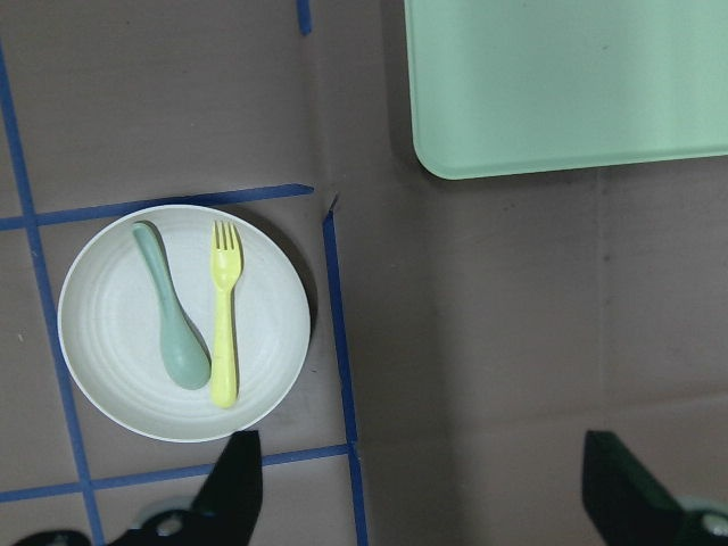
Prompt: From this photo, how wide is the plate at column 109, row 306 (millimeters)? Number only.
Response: 207

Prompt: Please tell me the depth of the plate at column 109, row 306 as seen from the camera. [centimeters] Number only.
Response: 46.1

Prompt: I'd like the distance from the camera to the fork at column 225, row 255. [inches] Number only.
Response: 17.9

